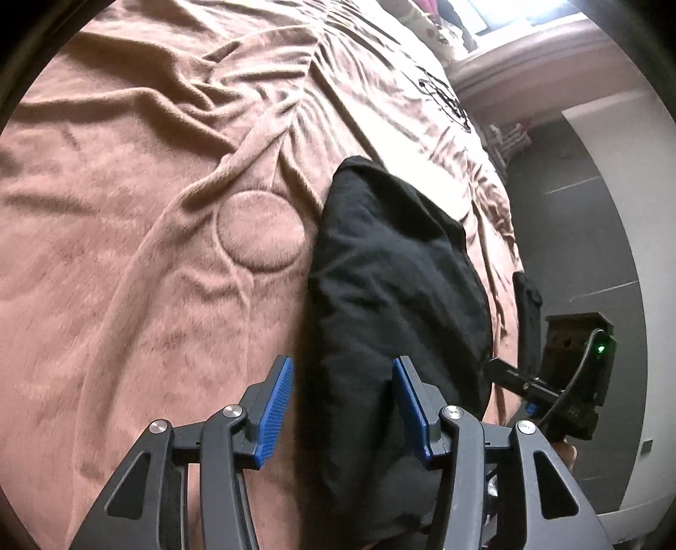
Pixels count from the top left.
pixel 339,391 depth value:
109mm
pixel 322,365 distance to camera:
116mm
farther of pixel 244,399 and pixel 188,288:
pixel 188,288
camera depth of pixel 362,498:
94mm
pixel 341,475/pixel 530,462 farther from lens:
pixel 341,475
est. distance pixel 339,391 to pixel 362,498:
56mm
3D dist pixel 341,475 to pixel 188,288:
108mm
